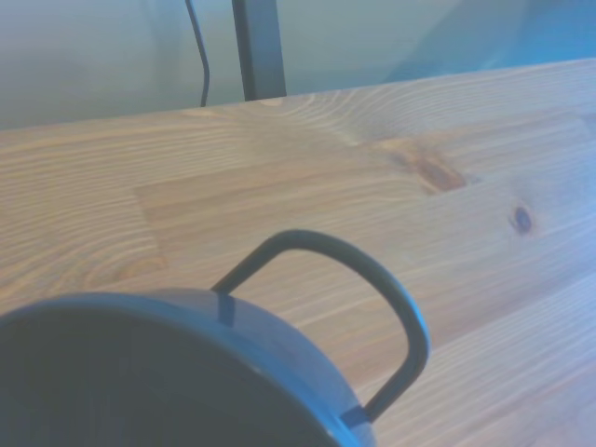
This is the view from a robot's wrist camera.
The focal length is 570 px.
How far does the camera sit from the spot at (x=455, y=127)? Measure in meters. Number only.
0.376

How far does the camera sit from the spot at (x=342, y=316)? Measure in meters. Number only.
0.275

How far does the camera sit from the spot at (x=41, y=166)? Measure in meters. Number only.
0.257

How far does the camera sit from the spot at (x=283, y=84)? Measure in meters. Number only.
0.406

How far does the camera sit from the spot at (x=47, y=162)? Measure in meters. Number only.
0.259

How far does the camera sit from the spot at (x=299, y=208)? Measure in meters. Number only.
0.298

